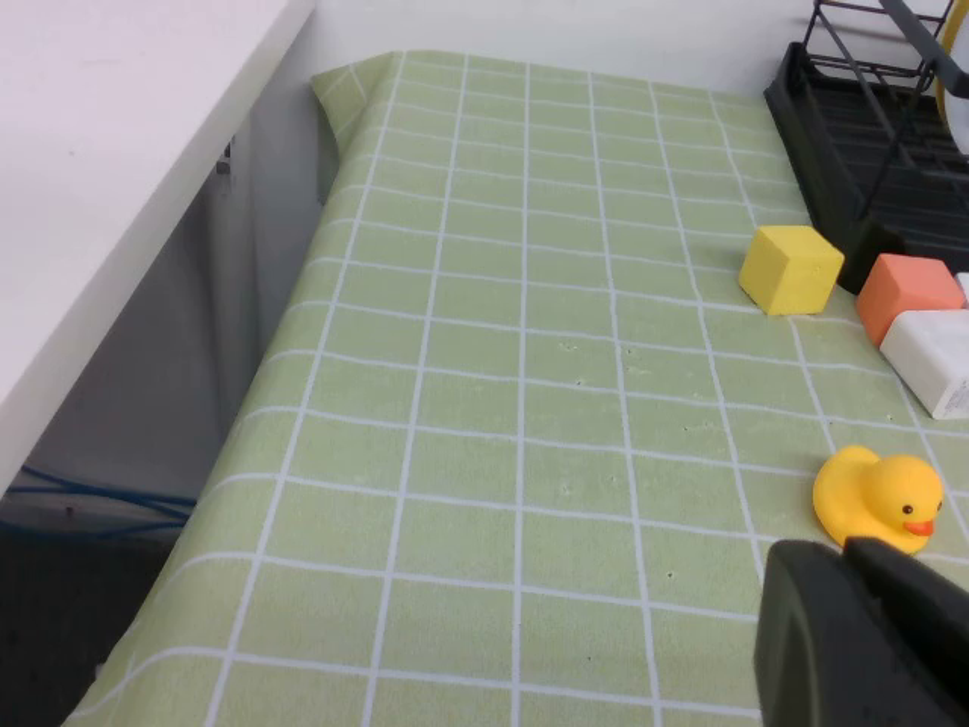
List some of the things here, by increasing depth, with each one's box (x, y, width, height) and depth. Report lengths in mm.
yellow rubber duck: [813, 445, 130, 109], 351 mm
white block: [881, 309, 88, 111], 446 mm
orange cube: [857, 253, 106, 94], 472 mm
yellow cube: [739, 226, 106, 89], 477 mm
black dish rack: [765, 0, 204, 294], 615 mm

